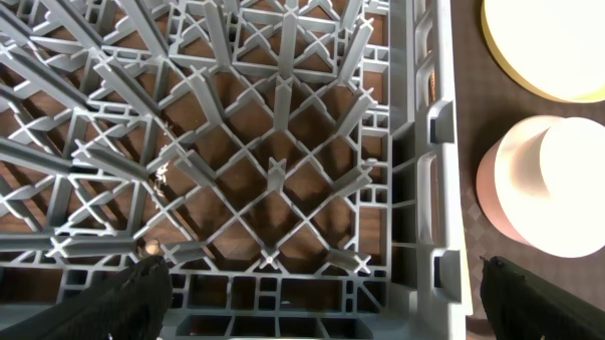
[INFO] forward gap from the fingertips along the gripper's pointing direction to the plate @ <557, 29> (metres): 0.316
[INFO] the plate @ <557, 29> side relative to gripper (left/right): right
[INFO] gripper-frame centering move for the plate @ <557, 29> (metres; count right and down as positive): [0.260, -0.045]
